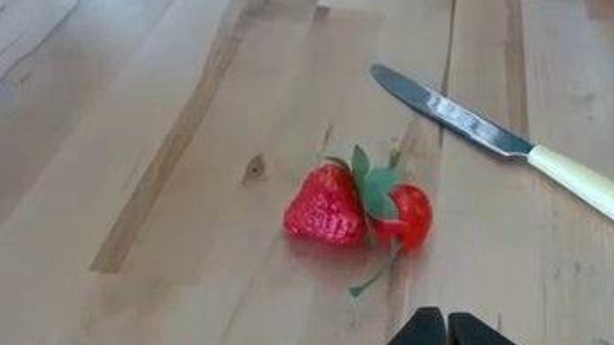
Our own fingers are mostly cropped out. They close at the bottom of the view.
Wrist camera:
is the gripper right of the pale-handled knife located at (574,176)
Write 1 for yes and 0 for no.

0

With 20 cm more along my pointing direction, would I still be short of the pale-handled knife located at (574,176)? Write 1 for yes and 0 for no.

0

